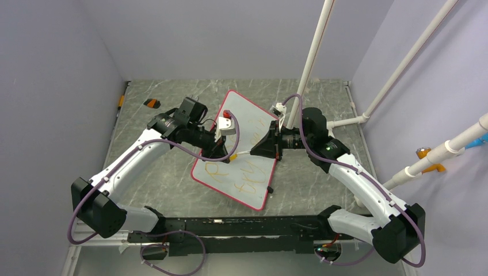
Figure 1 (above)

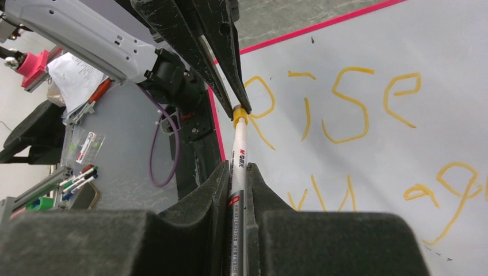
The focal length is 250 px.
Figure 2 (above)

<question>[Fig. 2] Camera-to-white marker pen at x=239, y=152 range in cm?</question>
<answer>15.5 cm</answer>
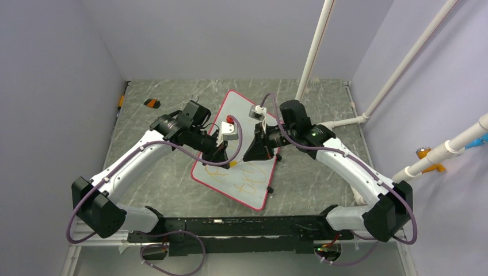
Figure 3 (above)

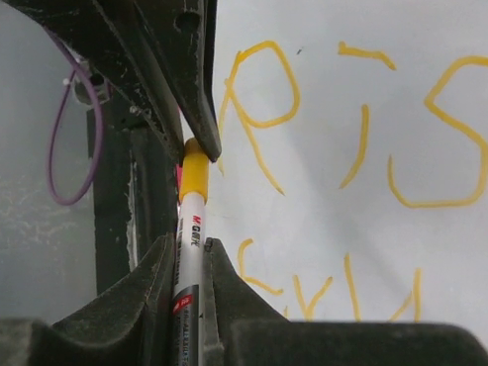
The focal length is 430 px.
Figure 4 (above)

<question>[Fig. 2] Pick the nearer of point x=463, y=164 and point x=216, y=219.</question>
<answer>Point x=216, y=219</answer>
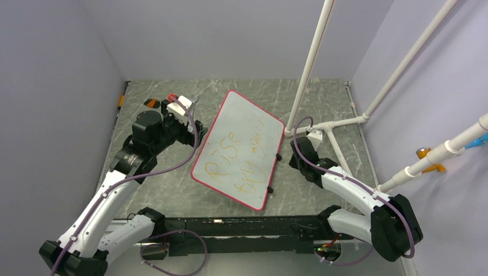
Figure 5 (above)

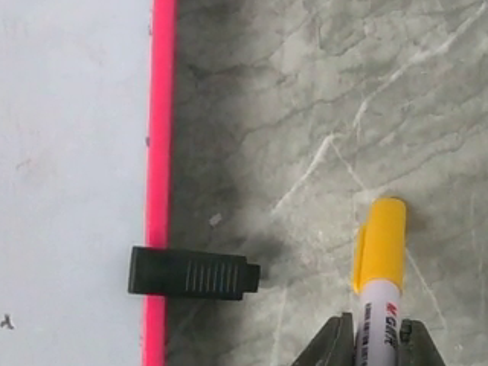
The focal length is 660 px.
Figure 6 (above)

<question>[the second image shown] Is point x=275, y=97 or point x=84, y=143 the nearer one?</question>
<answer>Point x=275, y=97</answer>
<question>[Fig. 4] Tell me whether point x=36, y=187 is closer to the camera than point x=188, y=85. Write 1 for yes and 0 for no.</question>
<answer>0</answer>
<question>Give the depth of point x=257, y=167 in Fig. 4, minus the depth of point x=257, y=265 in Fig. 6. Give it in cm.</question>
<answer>6.9 cm</answer>
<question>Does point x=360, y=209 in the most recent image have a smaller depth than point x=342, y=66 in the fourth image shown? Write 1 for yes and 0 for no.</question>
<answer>1</answer>
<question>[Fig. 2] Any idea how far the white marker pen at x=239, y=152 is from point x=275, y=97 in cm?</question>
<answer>15.8 cm</answer>
